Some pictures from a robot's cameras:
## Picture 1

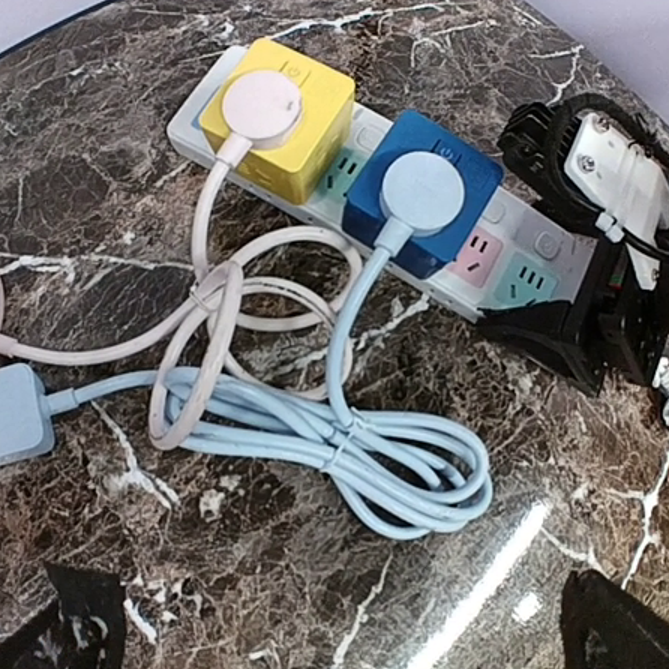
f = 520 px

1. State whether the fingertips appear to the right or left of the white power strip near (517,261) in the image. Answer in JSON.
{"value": "left"}
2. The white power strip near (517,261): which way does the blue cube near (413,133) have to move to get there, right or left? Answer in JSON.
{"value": "right"}
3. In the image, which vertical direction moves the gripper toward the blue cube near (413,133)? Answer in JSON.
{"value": "up"}
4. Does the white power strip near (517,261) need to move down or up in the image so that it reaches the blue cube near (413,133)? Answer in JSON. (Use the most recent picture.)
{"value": "up"}
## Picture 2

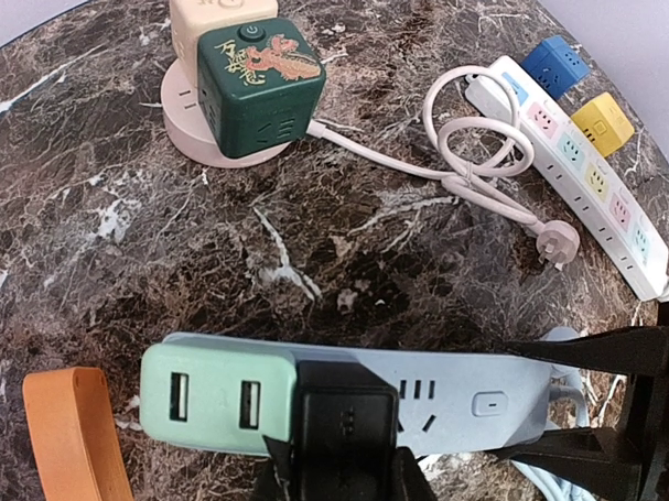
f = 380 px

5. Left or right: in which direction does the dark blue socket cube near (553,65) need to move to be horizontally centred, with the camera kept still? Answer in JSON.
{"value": "left"}
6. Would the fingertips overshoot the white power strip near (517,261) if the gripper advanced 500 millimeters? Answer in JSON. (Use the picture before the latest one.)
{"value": true}
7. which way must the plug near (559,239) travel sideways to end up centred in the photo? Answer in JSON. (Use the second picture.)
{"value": "left"}
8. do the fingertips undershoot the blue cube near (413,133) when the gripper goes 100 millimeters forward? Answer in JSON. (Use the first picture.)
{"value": true}
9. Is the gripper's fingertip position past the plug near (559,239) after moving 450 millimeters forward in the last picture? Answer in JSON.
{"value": true}
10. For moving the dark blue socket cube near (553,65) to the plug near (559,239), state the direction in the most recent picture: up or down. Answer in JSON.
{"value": "down"}
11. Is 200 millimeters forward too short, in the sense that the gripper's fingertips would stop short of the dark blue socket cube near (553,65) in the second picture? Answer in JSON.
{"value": true}
